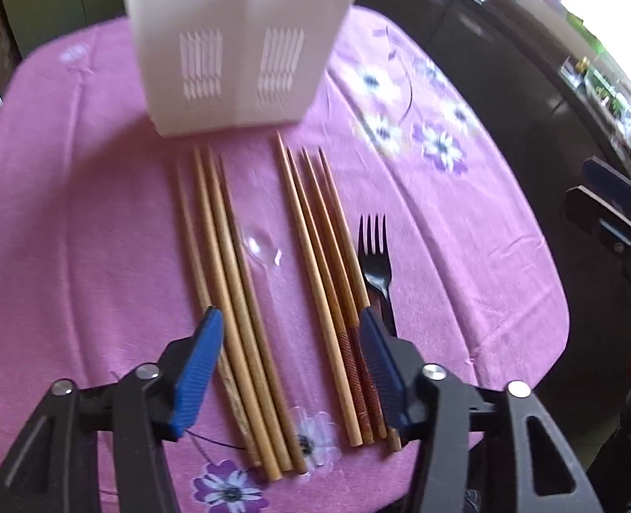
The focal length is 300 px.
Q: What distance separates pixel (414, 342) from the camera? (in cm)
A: Depth: 21.9 cm.
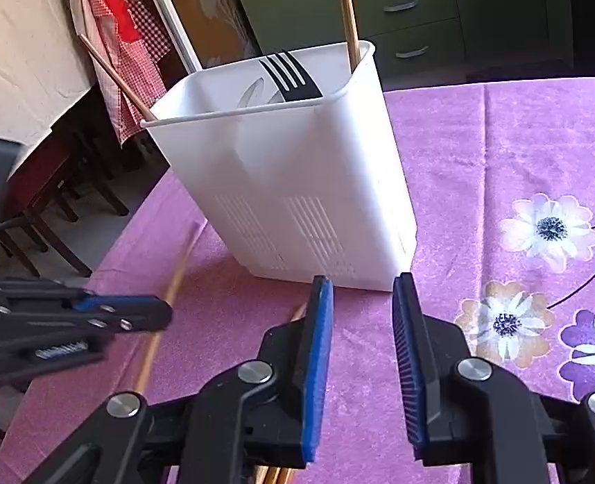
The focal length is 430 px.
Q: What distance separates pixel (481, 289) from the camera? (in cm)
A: Depth: 26.2 cm.
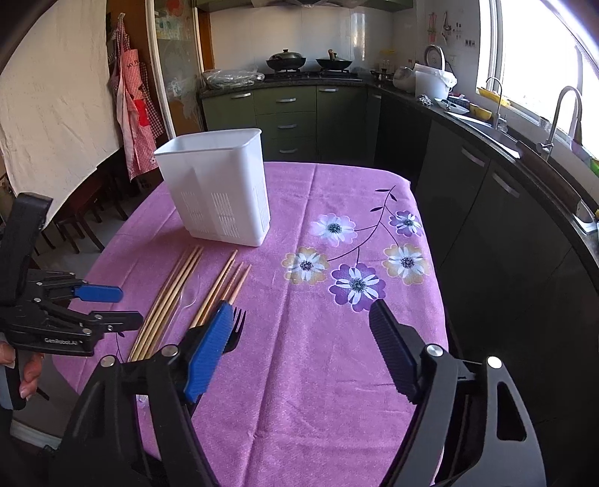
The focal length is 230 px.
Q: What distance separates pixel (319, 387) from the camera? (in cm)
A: Depth: 19.9 cm.
